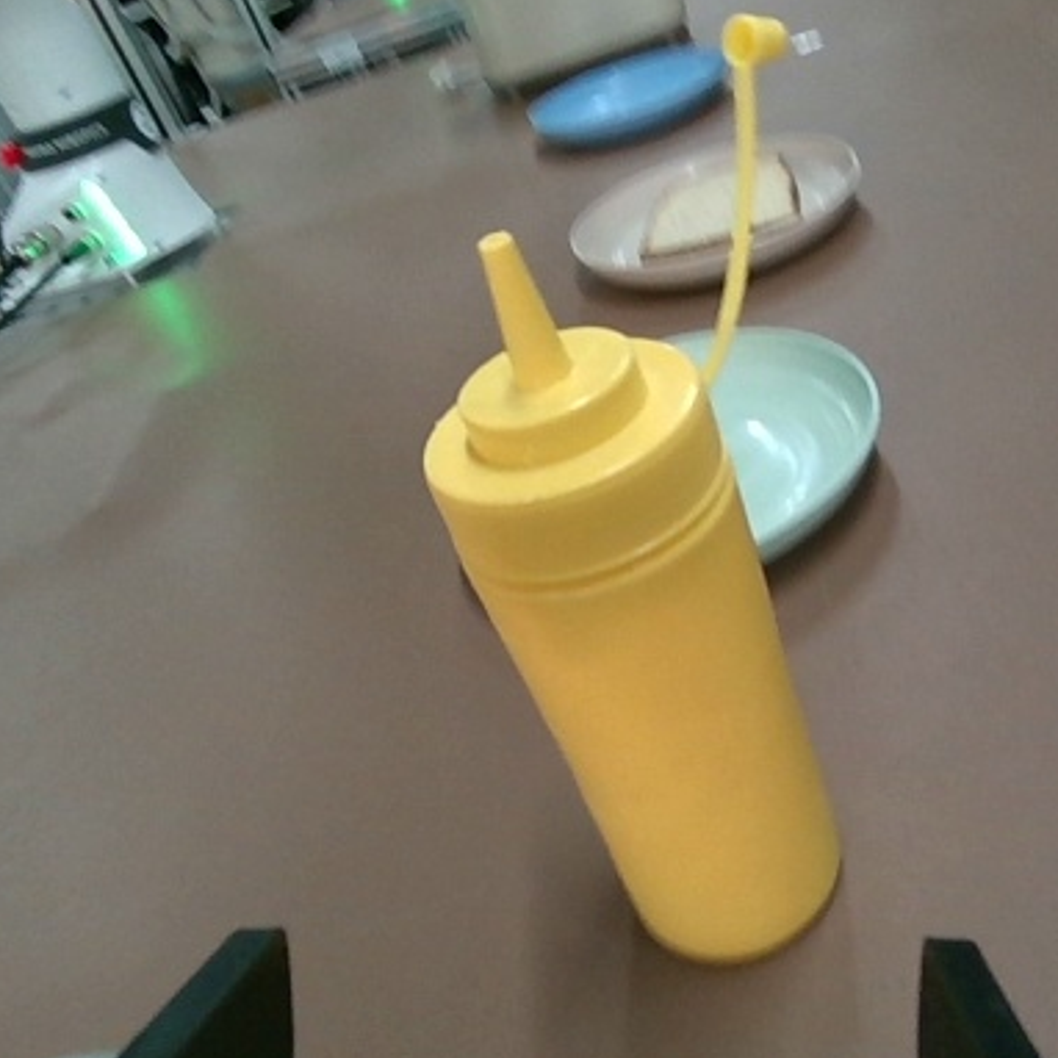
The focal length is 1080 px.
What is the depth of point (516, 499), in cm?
20.0
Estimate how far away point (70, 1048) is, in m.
0.34
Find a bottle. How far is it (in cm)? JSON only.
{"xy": [627, 652], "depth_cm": 21.9}
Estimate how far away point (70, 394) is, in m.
0.84
